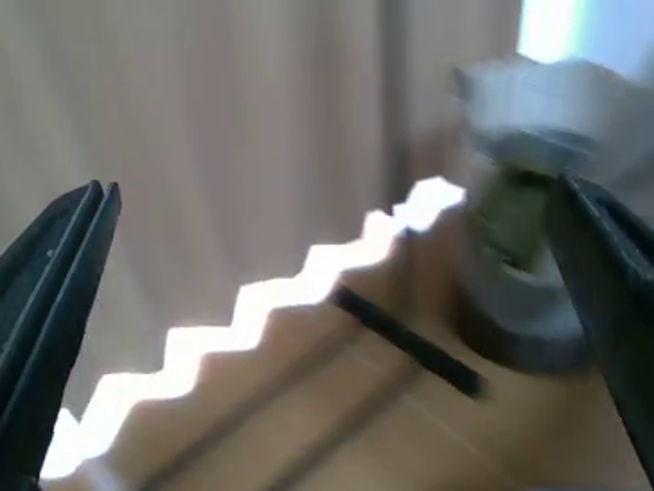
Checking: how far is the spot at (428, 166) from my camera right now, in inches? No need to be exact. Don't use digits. Fifty-six inches
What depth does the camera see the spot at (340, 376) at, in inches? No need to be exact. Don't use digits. Forty-five inches
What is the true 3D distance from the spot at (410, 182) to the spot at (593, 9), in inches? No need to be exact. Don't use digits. Twenty-three inches
